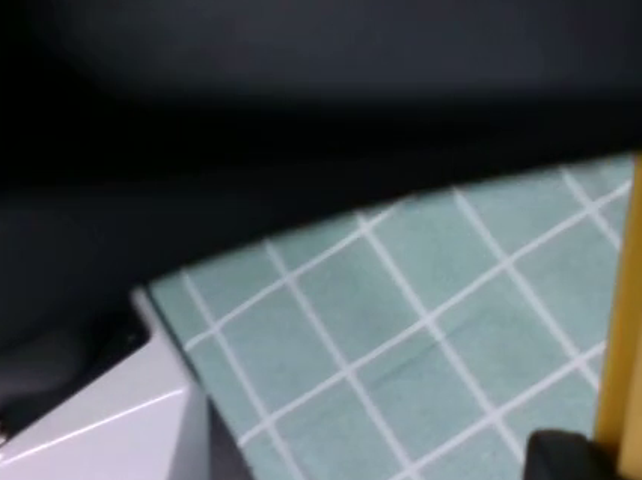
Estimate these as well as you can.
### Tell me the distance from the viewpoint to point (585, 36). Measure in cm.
5.6cm

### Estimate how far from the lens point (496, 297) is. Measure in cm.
38.0cm

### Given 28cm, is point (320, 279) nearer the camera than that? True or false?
false

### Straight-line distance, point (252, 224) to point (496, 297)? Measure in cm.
32.9cm

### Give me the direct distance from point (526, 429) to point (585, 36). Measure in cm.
32.8cm

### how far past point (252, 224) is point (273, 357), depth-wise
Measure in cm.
34.3cm

